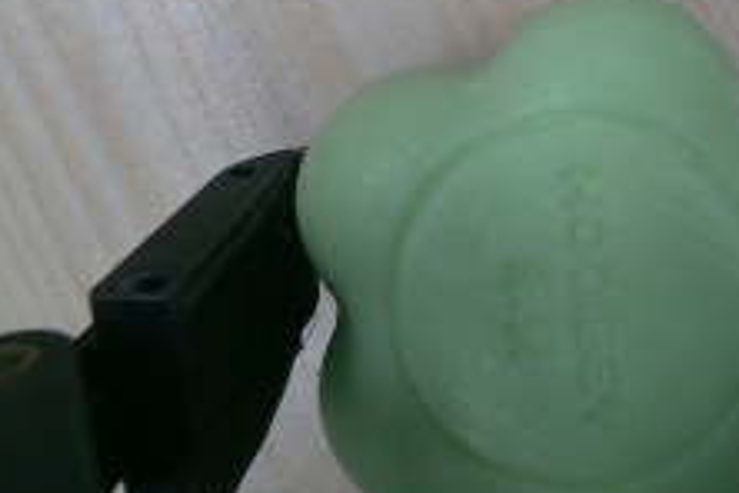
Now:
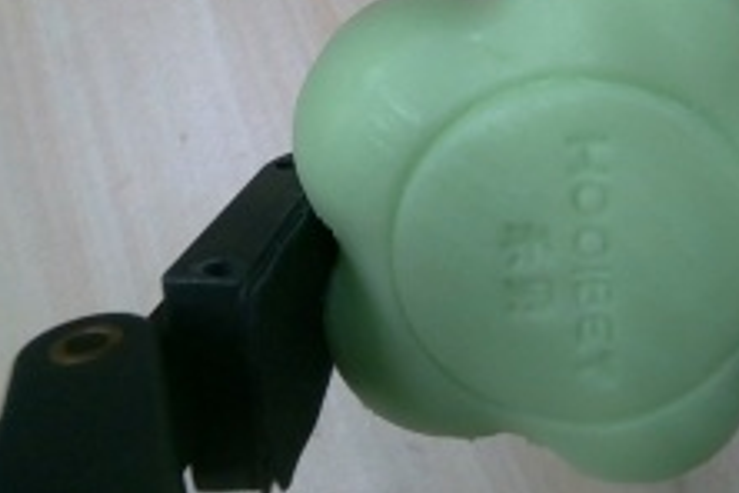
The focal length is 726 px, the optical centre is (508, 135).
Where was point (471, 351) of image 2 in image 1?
moved
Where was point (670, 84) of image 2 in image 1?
moved
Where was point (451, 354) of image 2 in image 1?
moved
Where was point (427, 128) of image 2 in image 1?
moved
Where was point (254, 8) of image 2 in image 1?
out of view
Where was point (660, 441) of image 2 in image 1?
moved
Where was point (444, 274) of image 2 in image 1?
moved
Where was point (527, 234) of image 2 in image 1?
moved
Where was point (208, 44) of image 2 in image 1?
out of view
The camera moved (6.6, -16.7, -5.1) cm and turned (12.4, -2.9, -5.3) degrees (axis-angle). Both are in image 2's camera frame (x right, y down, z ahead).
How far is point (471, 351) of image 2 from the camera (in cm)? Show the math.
In image 1: it moved, so can't triangulate
Depth ≈ 7.3 cm
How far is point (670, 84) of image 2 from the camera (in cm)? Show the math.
In image 1: it moved, so can't triangulate
Depth ≈ 6.7 cm
